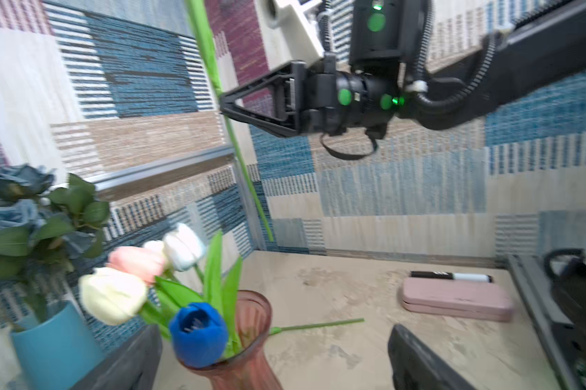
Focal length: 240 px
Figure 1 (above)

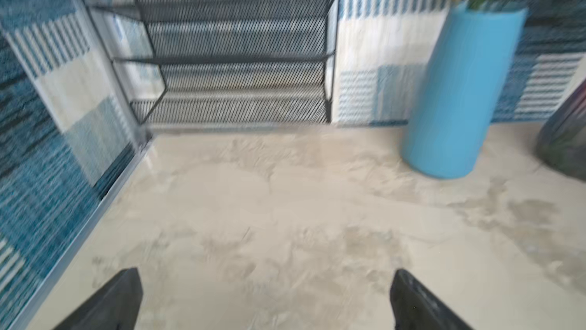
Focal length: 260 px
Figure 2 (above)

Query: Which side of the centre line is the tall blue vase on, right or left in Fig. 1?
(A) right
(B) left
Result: B
